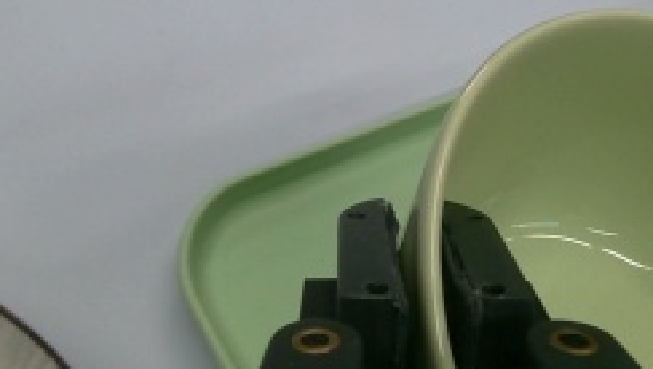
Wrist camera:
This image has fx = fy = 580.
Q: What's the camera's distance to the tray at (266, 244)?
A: Around 18.9cm.
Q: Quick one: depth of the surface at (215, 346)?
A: 15.9cm, roughly.
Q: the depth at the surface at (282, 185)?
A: 20.0cm or so.
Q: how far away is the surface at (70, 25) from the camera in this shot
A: The camera is 22.4cm from the surface at (70, 25).
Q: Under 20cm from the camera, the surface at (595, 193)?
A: Yep
